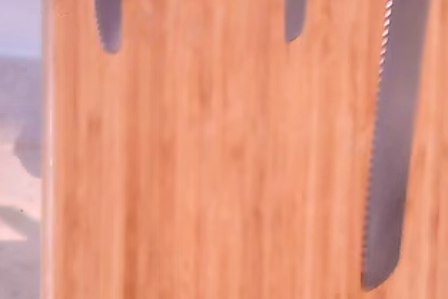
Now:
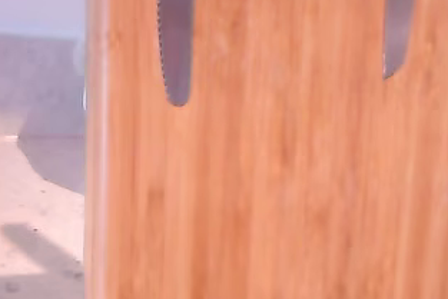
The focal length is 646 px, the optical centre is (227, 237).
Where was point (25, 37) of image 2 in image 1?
[21, 57]
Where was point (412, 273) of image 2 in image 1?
[321, 206]
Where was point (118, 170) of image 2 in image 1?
[63, 102]
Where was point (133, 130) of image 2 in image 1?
[75, 71]
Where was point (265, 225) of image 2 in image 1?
[188, 155]
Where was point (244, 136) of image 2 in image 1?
[167, 81]
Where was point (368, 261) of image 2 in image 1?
[281, 192]
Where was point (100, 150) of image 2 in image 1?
[49, 86]
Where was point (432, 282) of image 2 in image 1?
[340, 215]
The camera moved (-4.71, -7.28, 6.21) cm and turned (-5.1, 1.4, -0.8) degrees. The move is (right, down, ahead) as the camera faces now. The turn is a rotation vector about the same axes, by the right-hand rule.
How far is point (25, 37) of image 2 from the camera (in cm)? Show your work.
Match in image 1: (21, 57)
Lens distortion: small
Without the rotation = (21, 57) rotated by (5.1, -1.4, 0.8) degrees = (0, -12)
Disparity in y = -12 − 37 = -49 px
Pixels from centre = -12 − 237 = -249 px
Depth = (focal length × move down − pixels from centre × move ahead) / disparity = (646 × (-7.28) − (-249) × 6.21) / (-49) = (-4702.88 − (-1546.29)) / (-49) = -3156.59 / (-49) = 64.4 cm
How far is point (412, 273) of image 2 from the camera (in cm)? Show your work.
Match in image 1: (321, 206)
Lens distortion: small
Without the rotation = (321, 206) rotated by (5.1, -1.4, 0.8) degrees = (306, 149)
Disparity in y = 149 − 273 = -124 px
Pixels from centre = 149 − 237 = -88 px
Depth = (focal length × move down − pixels from centre × move ahead) / disparity = (646 × (-7.28) − (-88) × 6.21) / (-124) = (-4702.88 − (-546.48)) / (-124) = -4156.4 / (-124) = 33.5 cm
